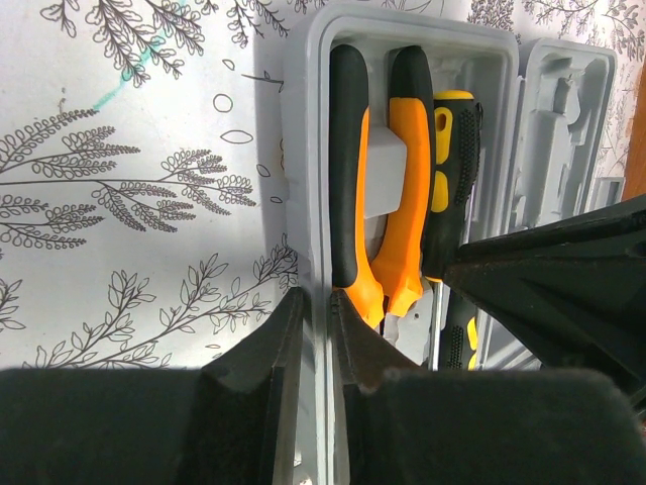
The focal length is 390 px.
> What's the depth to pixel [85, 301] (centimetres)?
approximately 11 centimetres
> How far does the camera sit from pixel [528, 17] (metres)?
approximately 0.22 metres
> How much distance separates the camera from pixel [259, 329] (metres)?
approximately 0.10 metres
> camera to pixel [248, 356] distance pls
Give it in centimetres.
approximately 8 centimetres
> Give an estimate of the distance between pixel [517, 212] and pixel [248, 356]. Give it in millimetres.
approximately 213 millimetres
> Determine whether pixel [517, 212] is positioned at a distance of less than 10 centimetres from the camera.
nope
